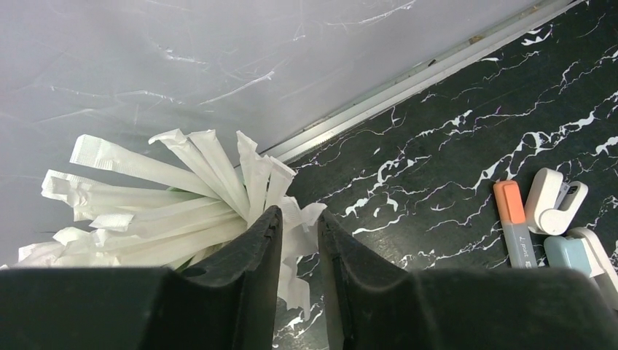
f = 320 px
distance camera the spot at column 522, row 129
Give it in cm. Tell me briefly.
The spot at column 522, row 129 sits about 34.9 cm away.
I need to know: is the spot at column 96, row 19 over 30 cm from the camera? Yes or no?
No
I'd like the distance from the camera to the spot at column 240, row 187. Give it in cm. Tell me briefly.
It's about 19.4 cm away.
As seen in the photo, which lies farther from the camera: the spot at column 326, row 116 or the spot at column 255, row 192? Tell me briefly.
The spot at column 326, row 116, I'd say.
